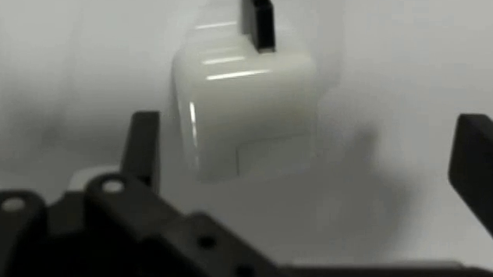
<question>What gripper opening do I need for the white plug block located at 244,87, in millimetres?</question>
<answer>45 mm</answer>
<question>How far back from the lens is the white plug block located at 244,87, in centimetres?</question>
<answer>18.0 cm</answer>
